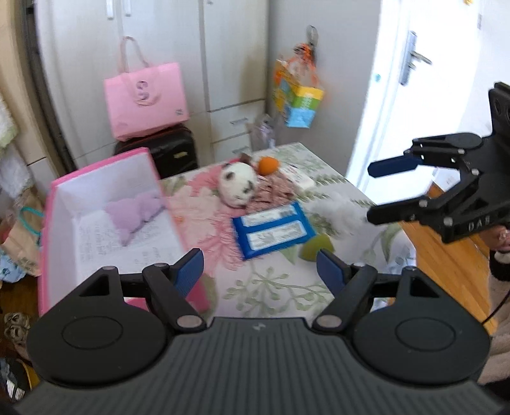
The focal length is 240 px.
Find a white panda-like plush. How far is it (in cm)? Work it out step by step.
Position in the image: (237, 184)
Endpoints: (229, 206), (244, 162)
Apparent size = sqrt((244 - 229)**2 + (206 - 162)**2) = 46 px
Actual size ~ 8.4 cm
Distance = focal length * actual size / apparent size = 240 * 8.4 / 46 = 43.8 cm
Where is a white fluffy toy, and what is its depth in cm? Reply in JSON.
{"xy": [338, 211], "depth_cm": 38.3}
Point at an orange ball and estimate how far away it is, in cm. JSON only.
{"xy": [267, 164], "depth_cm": 50.6}
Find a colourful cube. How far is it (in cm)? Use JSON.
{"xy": [297, 98], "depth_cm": 84.2}
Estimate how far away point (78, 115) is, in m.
0.748
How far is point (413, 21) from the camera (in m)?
0.515
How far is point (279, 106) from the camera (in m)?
1.007
